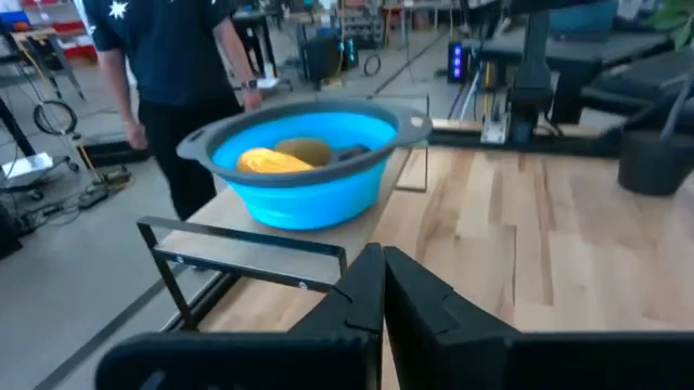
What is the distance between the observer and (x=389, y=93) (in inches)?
116.69

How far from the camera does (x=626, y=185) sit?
58.8 centimetres

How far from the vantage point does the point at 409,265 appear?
0.292ft

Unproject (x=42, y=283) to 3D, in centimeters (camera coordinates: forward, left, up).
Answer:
(166.1, 147.0, -40.8)

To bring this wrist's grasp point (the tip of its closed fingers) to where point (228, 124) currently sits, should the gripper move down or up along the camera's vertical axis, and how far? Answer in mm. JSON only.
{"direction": "up", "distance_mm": 95}

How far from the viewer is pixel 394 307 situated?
0.086 meters

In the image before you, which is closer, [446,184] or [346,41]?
[446,184]

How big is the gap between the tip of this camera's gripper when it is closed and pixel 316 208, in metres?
0.195

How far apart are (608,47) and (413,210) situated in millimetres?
742

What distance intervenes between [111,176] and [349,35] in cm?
269.2

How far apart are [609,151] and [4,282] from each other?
2.465 metres

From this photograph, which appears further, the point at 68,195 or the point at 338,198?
the point at 68,195

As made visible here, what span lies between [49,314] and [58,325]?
0.328 ft

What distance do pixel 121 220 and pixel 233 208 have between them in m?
2.003

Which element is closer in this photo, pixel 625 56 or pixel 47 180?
pixel 625 56

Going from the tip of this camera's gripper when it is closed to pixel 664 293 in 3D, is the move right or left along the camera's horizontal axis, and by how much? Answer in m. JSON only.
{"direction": "right", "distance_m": 0.364}

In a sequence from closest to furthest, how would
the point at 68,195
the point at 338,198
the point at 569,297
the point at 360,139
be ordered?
the point at 338,198
the point at 360,139
the point at 569,297
the point at 68,195

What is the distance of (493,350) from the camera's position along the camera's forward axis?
40mm

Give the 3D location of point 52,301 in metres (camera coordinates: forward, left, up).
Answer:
(1.560, 1.337, -0.466)

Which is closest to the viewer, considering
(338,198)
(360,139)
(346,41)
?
(338,198)

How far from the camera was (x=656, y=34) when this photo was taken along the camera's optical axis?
92.0 cm

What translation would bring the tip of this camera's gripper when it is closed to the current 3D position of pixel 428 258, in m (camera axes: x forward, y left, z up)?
(0.391, -0.102, -0.067)

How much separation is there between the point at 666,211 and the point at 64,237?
249.7 cm

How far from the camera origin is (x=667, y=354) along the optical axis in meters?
0.035

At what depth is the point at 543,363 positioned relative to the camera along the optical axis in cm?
3.5

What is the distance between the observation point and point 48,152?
2765 mm

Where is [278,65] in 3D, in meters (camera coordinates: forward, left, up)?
(3.665, 0.753, 1.389)
